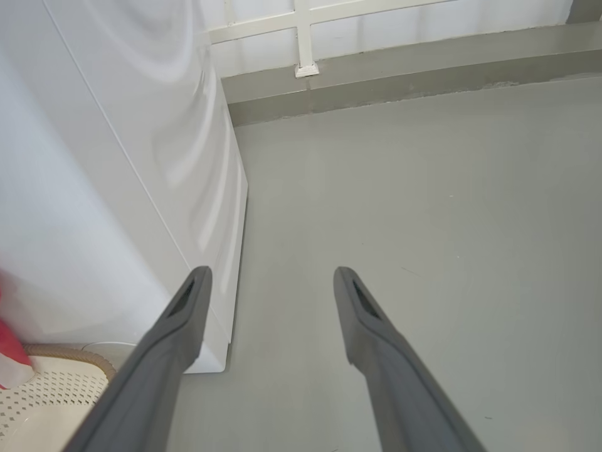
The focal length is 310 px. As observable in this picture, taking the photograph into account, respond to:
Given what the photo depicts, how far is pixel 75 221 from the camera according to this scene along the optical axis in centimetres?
18.4

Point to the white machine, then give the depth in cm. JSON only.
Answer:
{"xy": [81, 157], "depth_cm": 16.4}

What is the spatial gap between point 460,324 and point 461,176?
12.71 inches

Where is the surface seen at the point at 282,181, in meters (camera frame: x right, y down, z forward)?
(-0.042, -0.100, 0.696)

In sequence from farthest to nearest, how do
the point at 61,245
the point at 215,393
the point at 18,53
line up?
the point at 215,393
the point at 61,245
the point at 18,53

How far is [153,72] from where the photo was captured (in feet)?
0.857

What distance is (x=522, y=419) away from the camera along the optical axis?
0.350 m

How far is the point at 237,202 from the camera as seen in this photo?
1.840 ft

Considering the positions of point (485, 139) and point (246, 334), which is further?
point (485, 139)

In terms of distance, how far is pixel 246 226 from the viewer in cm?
60.5

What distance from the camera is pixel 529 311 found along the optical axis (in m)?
0.435

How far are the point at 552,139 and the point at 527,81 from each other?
293 mm

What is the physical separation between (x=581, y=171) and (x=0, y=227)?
84.0 centimetres

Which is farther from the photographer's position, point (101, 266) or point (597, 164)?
point (597, 164)

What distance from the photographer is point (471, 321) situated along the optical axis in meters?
0.433

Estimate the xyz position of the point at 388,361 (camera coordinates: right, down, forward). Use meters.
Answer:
(0.019, 0.030, 0.070)

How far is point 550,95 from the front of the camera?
0.810 meters

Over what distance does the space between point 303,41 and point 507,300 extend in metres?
0.777
